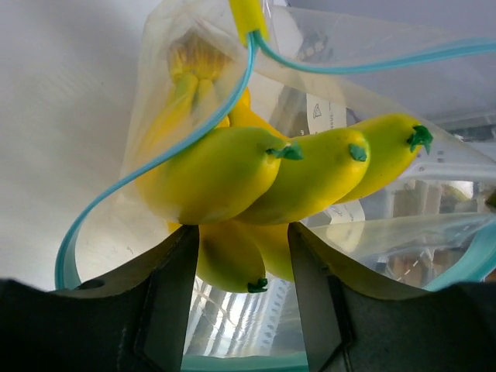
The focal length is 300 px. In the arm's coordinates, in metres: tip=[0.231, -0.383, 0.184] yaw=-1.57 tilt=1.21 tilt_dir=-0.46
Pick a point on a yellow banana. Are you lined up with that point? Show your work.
Yellow banana: at (307, 185)
Where the gripper would land, going straight down: (245, 227)
Error right in the image ≈ -0.009 m (measured in the arm's xy plane; from this camera angle, the point appears right of the landing spot)
Error up in the image ≈ 0.017 m
Image right, in the arm's axes = (cos(yaw), sin(yaw)) = (cos(-1.57), sin(-1.57)) = (0.001, -1.000)
Image up, in the arm's axes = (-sin(yaw), cos(yaw)) = (1.000, 0.001)
Move = error right × image right + error up × image up = -0.009 × (0.001, -1.000) + 0.017 × (1.000, 0.001) = (0.017, 0.009) m
New position = tip + move = (0.231, -0.383) + (0.017, 0.009) = (0.248, -0.374) m
Distance to move = √(0.017² + 0.009²) = 0.019 m
Lined up (within 0.02 m)? 0.019 < 0.02, so yes
